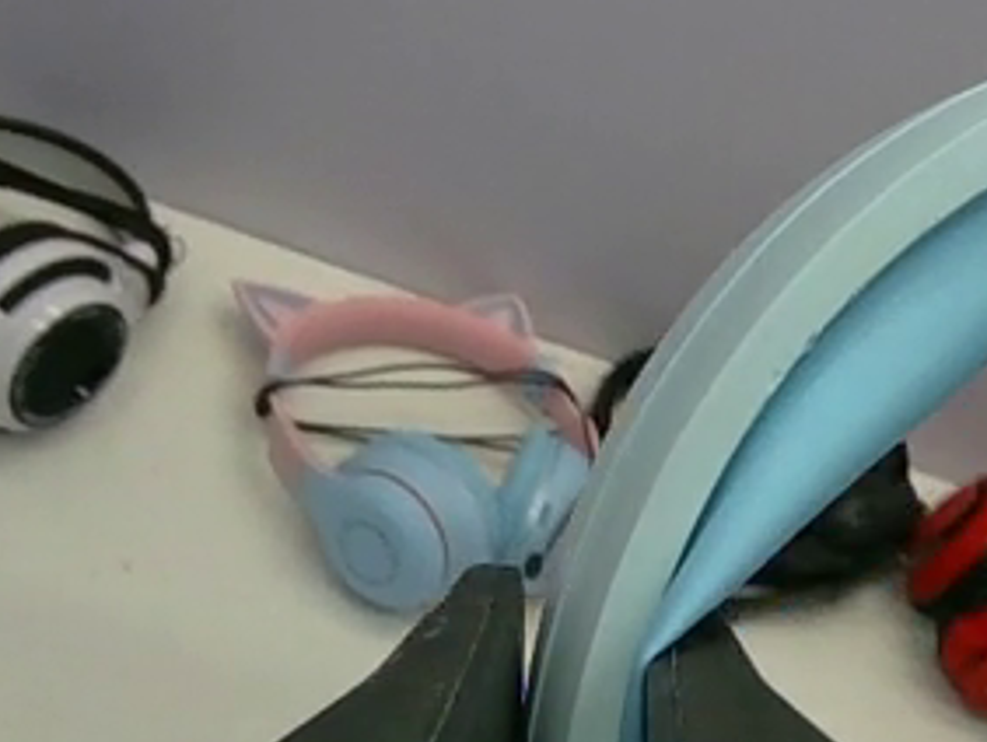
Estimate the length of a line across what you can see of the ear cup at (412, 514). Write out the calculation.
Real size ≈ 8.4 cm
Edge pixels: (330, 566), (485, 470)
Size in pixels = √((485 − 330)² + (566 − 470)²) = 182 px
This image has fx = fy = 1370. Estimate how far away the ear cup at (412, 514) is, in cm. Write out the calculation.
Depth = focal length × real size ÷ size in pixels = 1370 × 8.4 ÷ 182 = 63.2 cm
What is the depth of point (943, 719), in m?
0.77
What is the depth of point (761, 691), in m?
0.10
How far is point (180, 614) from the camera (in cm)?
61.3
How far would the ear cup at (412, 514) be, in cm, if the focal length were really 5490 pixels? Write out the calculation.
Depth = focal length × real size ÷ size in pixels = 5490 × 8.4 ÷ 182 = 253.4 cm
